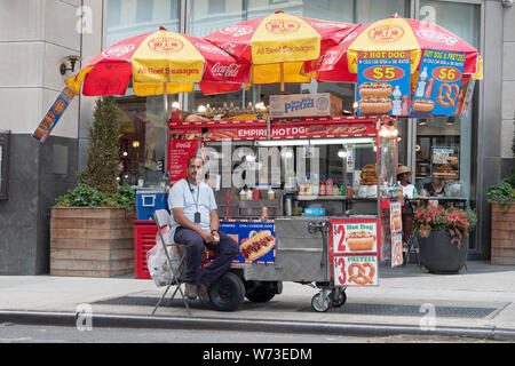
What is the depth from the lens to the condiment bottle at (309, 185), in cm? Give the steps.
Opposite edges: (309, 178), (309, 195)
Actual size across the view ~ 21.3 cm
Size in pixels = 195 - 178 = 17 px
Focal length ~ 700 px
Distance = focal length * actual size / size in pixels = 700 * 21.3 / 17 = 877.1 cm
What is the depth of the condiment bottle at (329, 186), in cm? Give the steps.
Opposite edges: (329, 178), (329, 195)
Actual size across the view ~ 21.6 cm
Size in pixels = 195 - 178 = 17 px
Distance = focal length * actual size / size in pixels = 700 * 21.6 / 17 = 889.4 cm
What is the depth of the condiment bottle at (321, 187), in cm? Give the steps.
Opposite edges: (322, 178), (321, 195)
Actual size across the view ~ 21.3 cm
Size in pixels = sqrt((322 - 321)**2 + (195 - 178)**2) = 17 px
Distance = focal length * actual size / size in pixels = 700 * 21.3 / 17 = 877.1 cm
